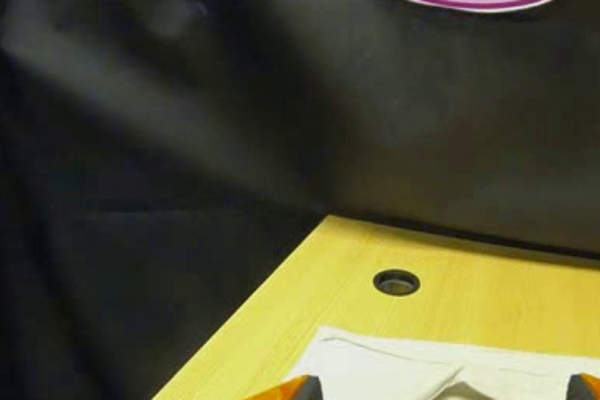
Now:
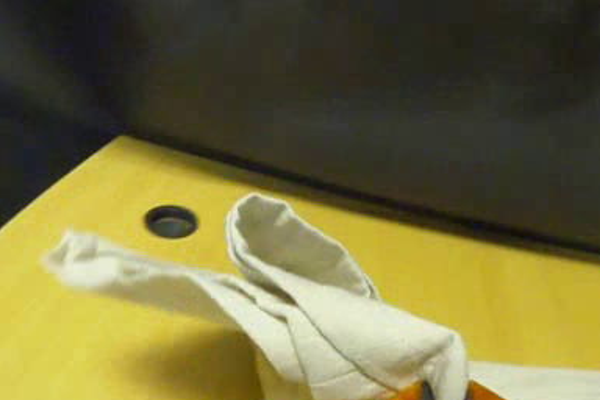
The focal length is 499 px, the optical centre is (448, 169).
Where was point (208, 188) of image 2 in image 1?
[419, 253]
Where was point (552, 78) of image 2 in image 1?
out of view
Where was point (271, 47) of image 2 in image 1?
[469, 131]
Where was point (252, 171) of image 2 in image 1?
[452, 236]
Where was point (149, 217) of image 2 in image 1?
[376, 281]
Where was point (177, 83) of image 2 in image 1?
[387, 166]
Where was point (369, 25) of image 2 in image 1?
[549, 106]
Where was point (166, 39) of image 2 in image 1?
[374, 131]
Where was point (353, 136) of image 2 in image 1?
[545, 198]
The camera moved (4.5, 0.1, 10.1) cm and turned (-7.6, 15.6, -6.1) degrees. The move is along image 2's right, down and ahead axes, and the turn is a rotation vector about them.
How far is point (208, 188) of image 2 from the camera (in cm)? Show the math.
In image 1: (419, 253)
Lens distortion: too large to triangulate
Depth ~ 46.2 cm
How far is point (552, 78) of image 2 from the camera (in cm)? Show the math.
In image 1: out of view, so can't triangulate
Depth ~ 45.0 cm
